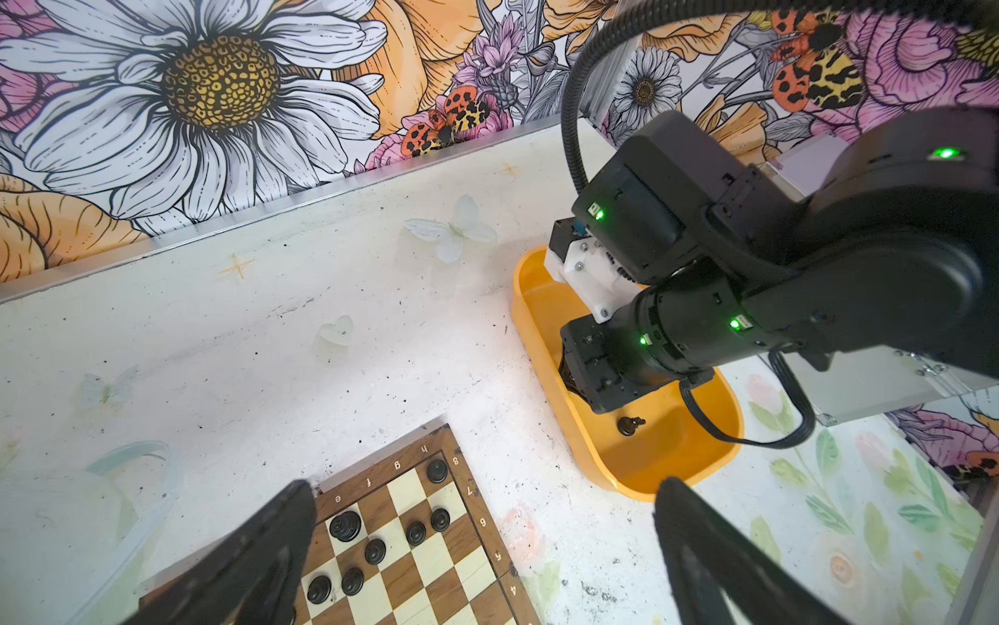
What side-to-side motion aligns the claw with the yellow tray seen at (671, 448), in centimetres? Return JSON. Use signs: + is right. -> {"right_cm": 19.3}
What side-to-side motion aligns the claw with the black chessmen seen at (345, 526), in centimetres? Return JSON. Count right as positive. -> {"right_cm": -11.0}
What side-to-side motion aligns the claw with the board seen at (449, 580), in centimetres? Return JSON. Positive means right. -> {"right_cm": -2.8}
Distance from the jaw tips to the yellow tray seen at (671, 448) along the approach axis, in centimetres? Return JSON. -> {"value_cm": 19.6}
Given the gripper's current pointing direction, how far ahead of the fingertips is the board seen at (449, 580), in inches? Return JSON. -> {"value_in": 3.7}
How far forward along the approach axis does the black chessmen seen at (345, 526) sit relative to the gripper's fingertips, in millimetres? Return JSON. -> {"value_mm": 114}
